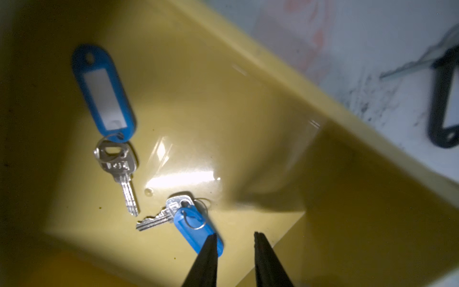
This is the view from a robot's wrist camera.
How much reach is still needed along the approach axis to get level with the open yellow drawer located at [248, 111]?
2.8 cm.
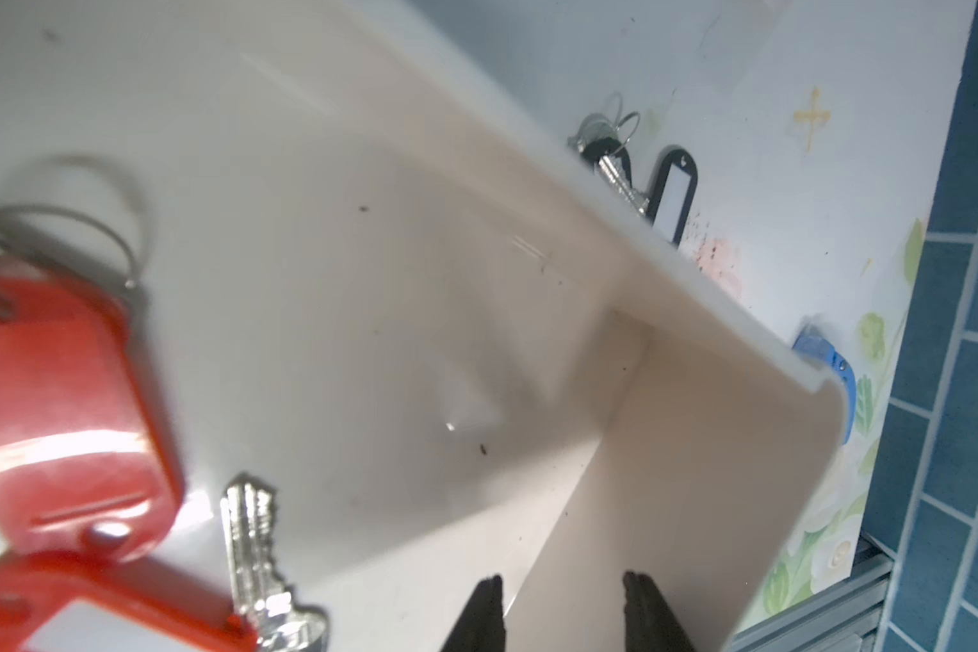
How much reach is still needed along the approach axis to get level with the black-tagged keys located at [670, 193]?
13.8 cm.
